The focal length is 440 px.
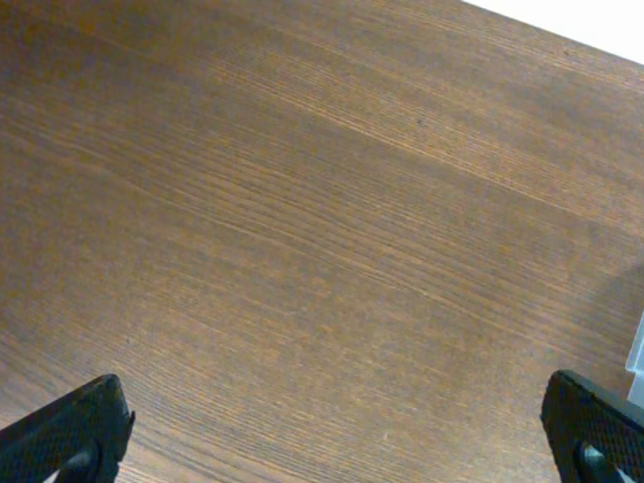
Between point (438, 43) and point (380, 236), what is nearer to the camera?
point (380, 236)

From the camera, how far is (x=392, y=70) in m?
0.350

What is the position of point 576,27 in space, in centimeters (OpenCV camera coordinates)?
(20.9, -17.6, 34.6)

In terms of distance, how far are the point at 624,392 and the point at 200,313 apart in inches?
11.98

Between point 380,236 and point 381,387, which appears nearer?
point 381,387

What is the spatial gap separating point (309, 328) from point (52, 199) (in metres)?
0.216

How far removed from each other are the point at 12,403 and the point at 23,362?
0.088ft

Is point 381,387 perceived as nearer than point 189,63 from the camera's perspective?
Yes

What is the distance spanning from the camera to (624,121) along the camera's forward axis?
1.101ft

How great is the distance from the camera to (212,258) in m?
0.322

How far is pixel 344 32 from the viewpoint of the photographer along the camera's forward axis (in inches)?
14.09

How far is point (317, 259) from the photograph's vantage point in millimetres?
320

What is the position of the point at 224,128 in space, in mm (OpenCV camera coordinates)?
(-75, -88, 343)

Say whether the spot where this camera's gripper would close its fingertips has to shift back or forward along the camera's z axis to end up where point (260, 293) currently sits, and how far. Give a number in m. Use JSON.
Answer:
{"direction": "forward", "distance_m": 0.220}

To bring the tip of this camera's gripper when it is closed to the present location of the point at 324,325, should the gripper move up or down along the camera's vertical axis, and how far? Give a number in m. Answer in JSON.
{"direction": "down", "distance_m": 0.025}

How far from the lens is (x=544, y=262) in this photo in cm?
31.4

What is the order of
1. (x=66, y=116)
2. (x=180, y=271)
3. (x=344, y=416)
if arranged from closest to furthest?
(x=344, y=416) → (x=180, y=271) → (x=66, y=116)

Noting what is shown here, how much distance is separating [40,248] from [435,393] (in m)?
0.303

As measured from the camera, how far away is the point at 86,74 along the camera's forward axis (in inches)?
14.00

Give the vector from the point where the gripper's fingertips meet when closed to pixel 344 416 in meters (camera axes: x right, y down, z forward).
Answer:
(0.012, 0.086, 0.201)

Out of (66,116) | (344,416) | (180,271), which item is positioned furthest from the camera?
(66,116)

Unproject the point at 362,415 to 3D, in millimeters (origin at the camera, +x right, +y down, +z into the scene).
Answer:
(28, 119, 296)

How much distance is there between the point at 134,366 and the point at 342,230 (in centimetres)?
17.5

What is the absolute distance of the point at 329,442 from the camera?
29.3 cm

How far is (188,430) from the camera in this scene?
0.976 feet

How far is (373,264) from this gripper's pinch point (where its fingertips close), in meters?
0.226

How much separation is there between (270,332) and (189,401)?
0.071 meters
